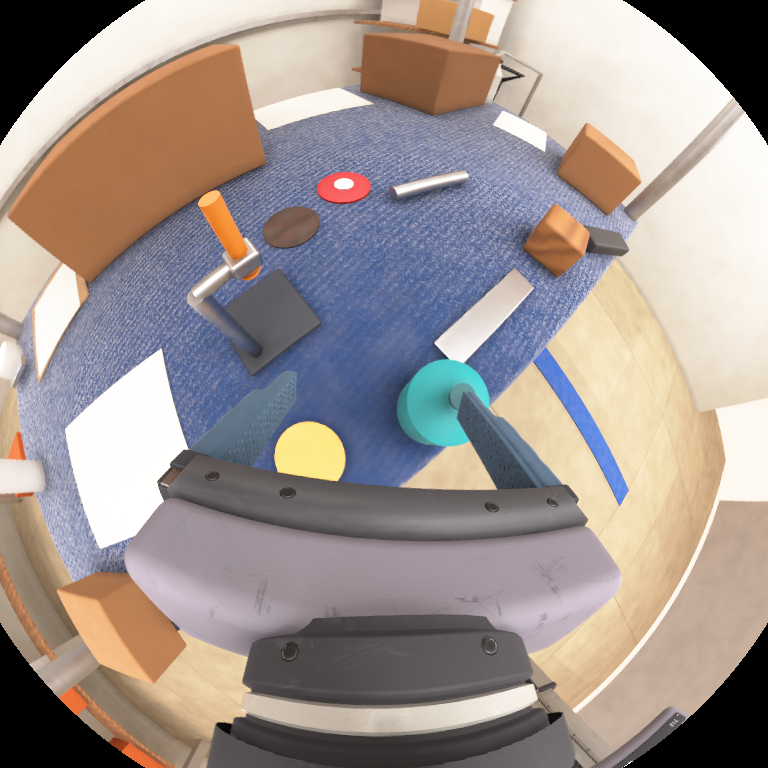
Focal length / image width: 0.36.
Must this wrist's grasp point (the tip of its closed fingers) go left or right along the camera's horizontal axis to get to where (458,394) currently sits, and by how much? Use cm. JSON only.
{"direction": "right", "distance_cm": 7.1}

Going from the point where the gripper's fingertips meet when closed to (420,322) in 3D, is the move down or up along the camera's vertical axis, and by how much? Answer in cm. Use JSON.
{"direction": "up", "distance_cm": 9.5}

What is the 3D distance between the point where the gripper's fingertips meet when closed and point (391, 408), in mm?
140

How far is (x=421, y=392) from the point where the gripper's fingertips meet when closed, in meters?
0.073

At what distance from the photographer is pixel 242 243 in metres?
0.170

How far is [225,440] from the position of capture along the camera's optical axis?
0.328 ft

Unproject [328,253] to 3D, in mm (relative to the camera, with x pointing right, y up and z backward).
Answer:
(-86, 201, -382)

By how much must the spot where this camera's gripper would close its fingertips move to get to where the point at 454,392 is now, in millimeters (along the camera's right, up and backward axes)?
(67, 2, -32)

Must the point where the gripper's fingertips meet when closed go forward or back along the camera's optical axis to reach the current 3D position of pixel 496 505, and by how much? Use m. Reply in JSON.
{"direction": "back", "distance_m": 0.137}

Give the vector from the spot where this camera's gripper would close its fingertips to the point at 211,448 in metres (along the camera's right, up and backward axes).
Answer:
(-0.066, -0.017, 0.116)

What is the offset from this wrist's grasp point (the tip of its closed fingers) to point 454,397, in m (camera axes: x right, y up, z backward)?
(0.067, -0.003, -0.031)

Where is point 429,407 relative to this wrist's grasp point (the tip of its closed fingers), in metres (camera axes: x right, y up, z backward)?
(0.048, -0.014, -0.054)

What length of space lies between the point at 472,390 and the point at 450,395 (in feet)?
0.074

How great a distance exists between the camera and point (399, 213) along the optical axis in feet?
1.347

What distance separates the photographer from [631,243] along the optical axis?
131.1 centimetres

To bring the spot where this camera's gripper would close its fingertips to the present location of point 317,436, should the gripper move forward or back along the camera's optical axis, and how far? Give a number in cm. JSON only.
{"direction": "forward", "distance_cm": 11.7}

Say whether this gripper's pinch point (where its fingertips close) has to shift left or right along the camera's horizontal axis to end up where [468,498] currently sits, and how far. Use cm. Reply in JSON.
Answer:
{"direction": "right", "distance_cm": 2.9}

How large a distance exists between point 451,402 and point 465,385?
21 millimetres

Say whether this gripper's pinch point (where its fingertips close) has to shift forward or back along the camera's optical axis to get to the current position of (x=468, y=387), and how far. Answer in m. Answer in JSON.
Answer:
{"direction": "forward", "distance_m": 0.034}
